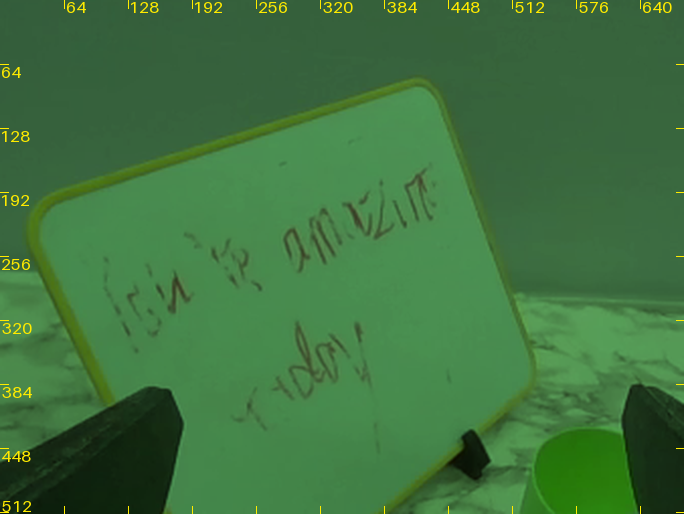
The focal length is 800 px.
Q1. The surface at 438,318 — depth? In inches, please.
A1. 24.1

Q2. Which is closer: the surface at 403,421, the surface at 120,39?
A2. surface at 403,421

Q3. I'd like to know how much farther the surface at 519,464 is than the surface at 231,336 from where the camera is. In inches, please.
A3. 5.1

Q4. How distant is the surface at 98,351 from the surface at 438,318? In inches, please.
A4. 10.4

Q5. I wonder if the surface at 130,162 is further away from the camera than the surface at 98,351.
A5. Yes.

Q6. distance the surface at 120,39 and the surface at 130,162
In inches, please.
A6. 4.5

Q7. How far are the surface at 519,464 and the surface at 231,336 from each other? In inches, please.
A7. 10.9

